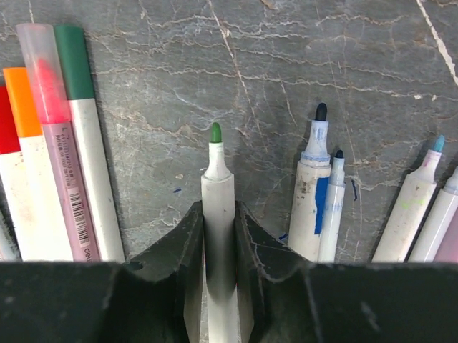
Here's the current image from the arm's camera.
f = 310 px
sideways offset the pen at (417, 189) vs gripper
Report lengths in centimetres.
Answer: right by 8.9cm
